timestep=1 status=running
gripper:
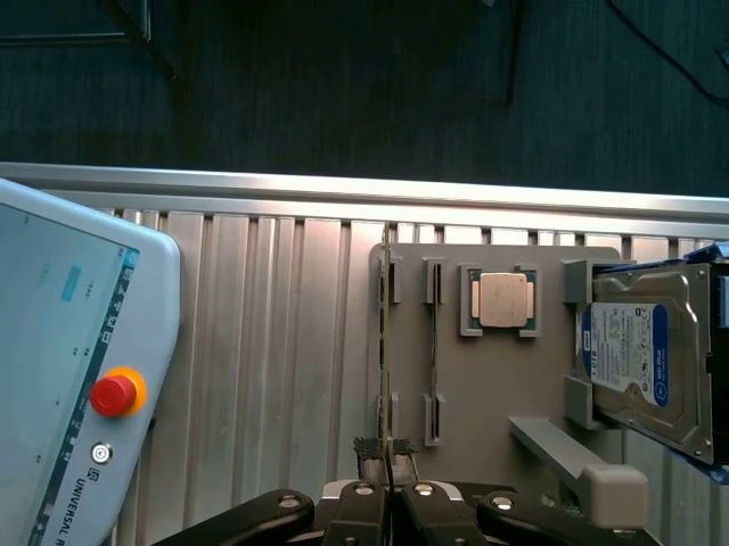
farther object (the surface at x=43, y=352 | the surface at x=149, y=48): surface at x=149, y=48
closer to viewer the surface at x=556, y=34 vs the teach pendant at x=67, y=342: teach pendant at x=67, y=342
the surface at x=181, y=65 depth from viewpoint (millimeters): 1256
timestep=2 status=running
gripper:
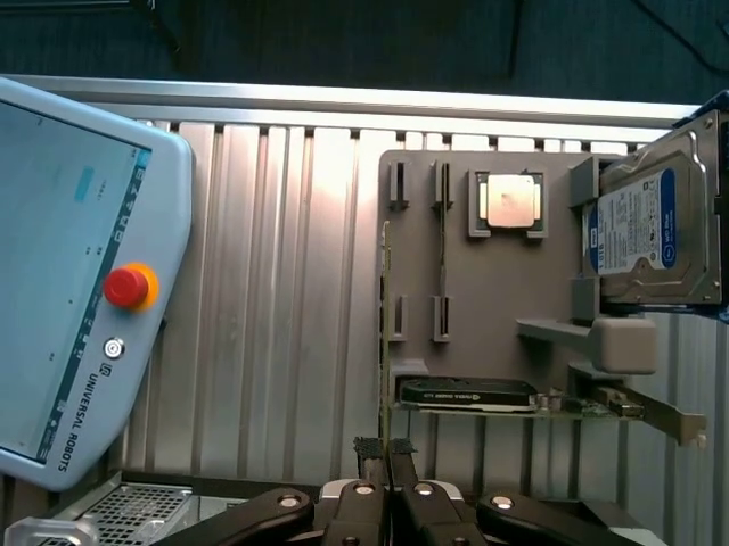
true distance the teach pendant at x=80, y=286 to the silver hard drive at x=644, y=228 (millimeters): 412
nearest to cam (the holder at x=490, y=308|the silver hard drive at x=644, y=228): silver hard drive
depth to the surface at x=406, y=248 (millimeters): 376
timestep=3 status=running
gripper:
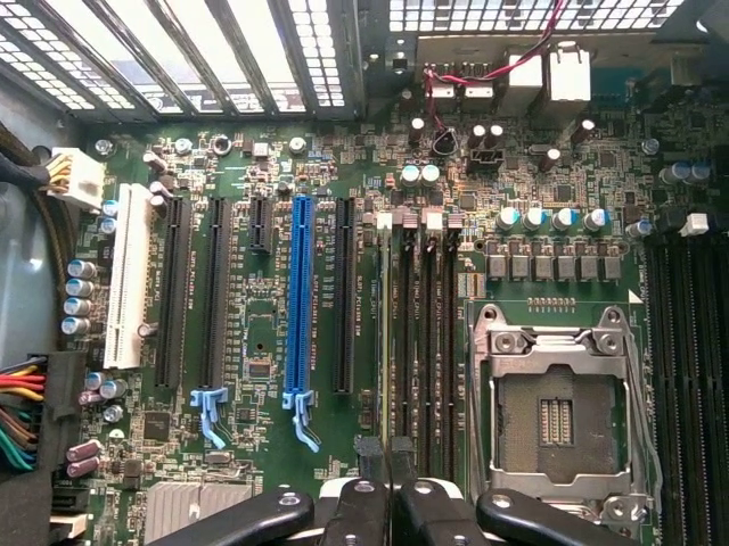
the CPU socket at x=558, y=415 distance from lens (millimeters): 199
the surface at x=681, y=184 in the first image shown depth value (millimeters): 1237
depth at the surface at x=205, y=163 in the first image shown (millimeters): 1230
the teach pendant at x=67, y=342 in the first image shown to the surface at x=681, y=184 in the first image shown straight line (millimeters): 1463
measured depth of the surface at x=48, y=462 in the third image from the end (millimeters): 347
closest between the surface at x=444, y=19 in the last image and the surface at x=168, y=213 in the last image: surface at x=444, y=19 in the last image
